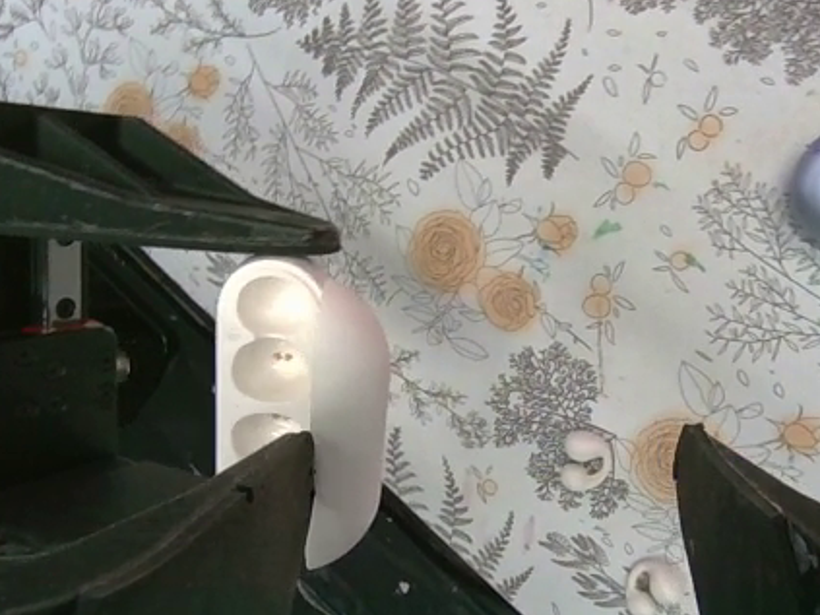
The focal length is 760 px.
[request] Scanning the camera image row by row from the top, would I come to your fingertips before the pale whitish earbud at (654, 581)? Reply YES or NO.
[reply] YES.
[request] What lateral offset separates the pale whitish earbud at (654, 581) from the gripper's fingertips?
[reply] For the pale whitish earbud at (654, 581): 0.068 m right.
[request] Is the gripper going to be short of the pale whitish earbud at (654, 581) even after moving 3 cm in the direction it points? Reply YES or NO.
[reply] YES
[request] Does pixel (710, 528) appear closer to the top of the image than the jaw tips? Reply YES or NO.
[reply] NO.
